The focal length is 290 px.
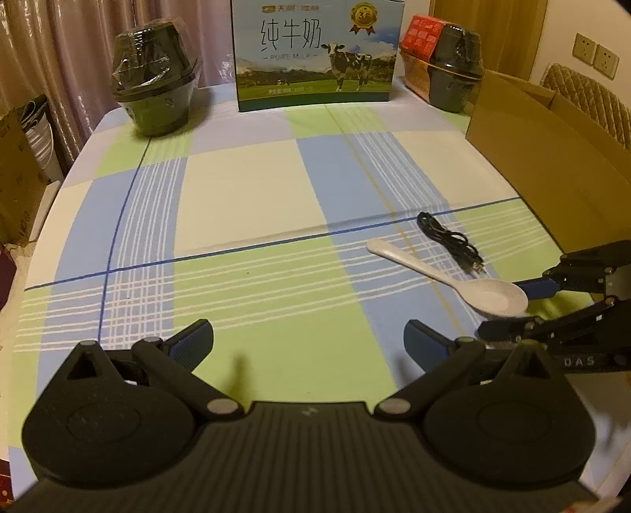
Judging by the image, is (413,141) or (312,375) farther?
(413,141)

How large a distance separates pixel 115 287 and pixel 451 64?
0.564 metres

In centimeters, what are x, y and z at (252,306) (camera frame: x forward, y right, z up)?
(21.7, -4.6, -3.8)

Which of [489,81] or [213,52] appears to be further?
[213,52]

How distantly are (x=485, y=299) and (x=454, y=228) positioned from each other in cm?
8.7

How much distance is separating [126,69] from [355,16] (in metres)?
0.324

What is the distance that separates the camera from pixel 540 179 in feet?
0.899

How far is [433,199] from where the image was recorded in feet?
0.991

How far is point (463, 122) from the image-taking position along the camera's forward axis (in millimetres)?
444

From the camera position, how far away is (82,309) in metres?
0.199

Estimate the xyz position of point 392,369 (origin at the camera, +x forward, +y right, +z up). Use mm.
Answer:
(189, 55, -80)

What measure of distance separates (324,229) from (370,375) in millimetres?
135

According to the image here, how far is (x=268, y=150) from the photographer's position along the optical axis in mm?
342

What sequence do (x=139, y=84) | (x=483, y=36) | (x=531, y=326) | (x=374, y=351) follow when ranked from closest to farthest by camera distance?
(x=531, y=326)
(x=374, y=351)
(x=139, y=84)
(x=483, y=36)

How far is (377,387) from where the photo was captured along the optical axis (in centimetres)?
18.1

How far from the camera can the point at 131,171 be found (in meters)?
0.312

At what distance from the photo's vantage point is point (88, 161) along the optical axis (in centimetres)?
32.6
